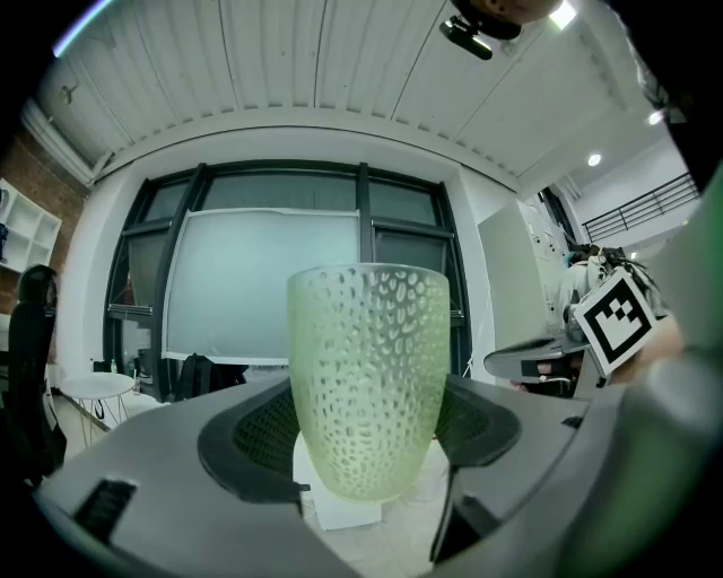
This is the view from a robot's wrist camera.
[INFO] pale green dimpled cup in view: yes
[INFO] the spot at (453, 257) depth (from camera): 1.50 meters
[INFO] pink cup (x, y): not visible
